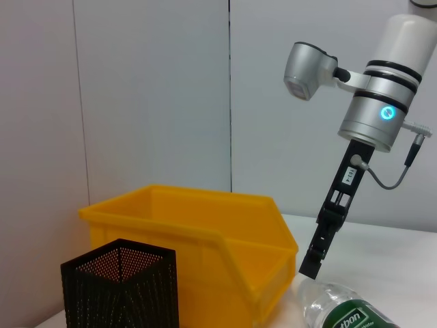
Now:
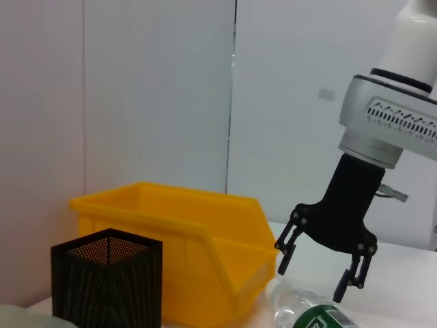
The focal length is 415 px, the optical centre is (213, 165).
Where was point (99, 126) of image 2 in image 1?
[103, 132]
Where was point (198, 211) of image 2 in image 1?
[211, 212]
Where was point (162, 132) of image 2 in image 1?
[168, 132]
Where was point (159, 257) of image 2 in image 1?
[173, 267]
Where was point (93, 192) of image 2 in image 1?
[101, 199]
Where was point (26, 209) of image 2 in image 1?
[33, 223]
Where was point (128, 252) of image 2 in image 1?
[141, 263]
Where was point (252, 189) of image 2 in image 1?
[265, 183]
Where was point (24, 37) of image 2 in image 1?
[19, 45]
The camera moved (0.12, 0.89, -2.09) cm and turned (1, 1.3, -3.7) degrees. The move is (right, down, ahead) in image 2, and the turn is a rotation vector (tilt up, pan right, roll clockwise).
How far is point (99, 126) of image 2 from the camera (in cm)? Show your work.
In image 1: (103, 132)
Lens distortion: small
With the camera's turn undone = (103, 132) rotated by (-1, -1.3, 3.7) degrees = (95, 132)
Shift in y = 132 - 126 = 6 px, too small to triangulate
Depth ~ 55.6 cm
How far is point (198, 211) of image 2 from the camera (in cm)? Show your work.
In image 1: (211, 212)
Lens distortion: small
With the camera's turn undone = (211, 212) rotated by (-1, -1.3, 3.7) degrees = (198, 219)
Shift in y = 219 - 211 = 8 px, too small to triangulate
Depth ~ 56.4 cm
